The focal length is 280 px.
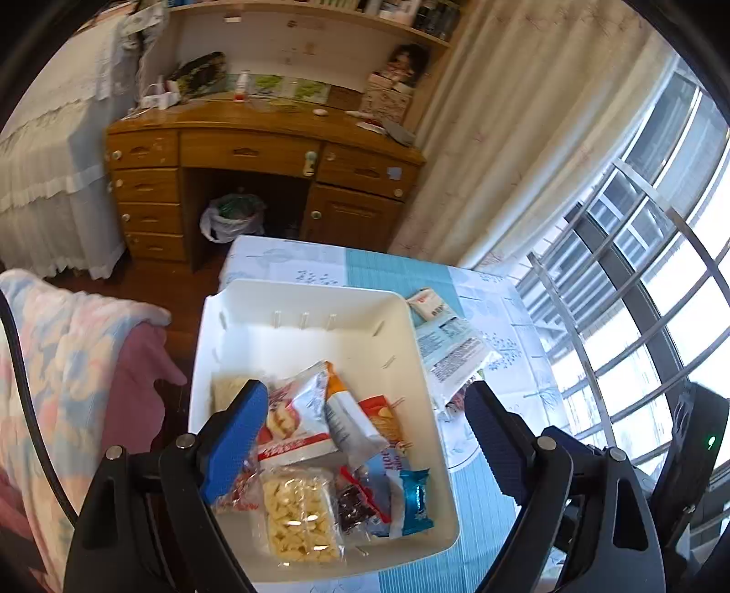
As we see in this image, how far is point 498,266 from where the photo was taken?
1.984 ft

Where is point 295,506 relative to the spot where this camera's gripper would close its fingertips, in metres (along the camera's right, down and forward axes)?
(-0.057, 0.132, 0.060)

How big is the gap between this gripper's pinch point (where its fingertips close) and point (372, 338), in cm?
28.5

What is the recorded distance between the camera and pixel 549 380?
1.595 ft

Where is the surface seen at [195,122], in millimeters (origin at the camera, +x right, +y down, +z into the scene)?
(-521, -582, 614)

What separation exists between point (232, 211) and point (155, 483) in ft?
4.26

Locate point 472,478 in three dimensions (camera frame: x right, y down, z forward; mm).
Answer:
(155, 239, 323)

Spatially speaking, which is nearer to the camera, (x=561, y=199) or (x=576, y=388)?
(x=561, y=199)

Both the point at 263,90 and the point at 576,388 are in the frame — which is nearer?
the point at 576,388

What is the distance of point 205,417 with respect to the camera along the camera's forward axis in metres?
0.23

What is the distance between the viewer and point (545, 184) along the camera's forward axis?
40.9 centimetres

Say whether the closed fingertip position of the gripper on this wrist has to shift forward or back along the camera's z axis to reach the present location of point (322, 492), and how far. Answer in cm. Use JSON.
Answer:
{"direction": "forward", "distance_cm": 6.9}

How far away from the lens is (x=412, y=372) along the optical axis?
32.1 centimetres

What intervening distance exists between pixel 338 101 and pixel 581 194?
1115mm

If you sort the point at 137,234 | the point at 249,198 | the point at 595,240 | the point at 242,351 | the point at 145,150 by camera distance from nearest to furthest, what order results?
1. the point at 242,351
2. the point at 595,240
3. the point at 145,150
4. the point at 137,234
5. the point at 249,198

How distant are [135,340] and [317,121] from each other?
0.87 metres

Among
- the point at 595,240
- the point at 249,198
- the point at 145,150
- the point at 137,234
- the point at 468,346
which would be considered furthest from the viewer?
the point at 249,198

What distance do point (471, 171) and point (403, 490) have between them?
25.22 inches

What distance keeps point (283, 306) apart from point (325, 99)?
1.19 meters

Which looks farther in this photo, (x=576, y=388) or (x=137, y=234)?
(x=137, y=234)

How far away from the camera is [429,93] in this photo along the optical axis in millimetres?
834

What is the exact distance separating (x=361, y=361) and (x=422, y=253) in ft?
1.61

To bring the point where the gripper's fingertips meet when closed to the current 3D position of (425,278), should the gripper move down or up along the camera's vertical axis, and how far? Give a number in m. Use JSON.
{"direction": "up", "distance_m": 0.097}

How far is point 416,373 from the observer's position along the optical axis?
1.024 ft

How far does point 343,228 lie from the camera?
1.03m

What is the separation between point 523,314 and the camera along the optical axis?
589 mm

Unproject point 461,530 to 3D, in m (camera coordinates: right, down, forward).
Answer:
(0.131, 0.294, 0.270)
